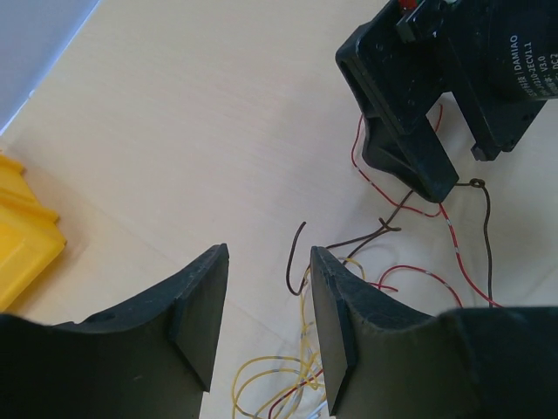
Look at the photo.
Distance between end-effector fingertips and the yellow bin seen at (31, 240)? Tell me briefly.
My estimate: 246 millimeters.
